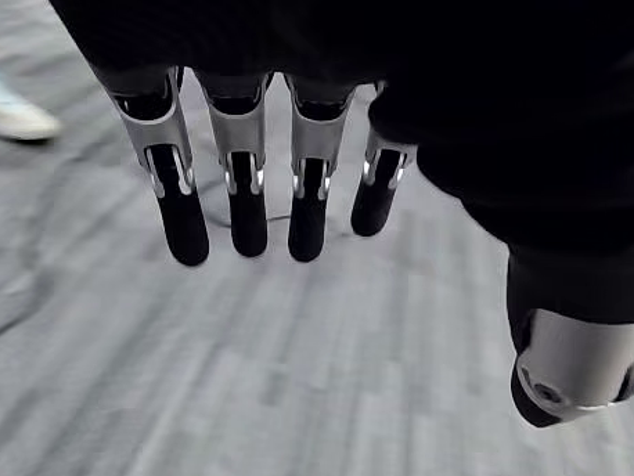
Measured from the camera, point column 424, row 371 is 32.5 inches away.
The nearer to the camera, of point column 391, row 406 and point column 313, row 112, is point column 313, row 112.
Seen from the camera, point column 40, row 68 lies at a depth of 45.3 inches.
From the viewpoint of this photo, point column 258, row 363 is 28.3 inches away.
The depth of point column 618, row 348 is 3.4 inches.
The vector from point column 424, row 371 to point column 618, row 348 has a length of 31.3 inches.
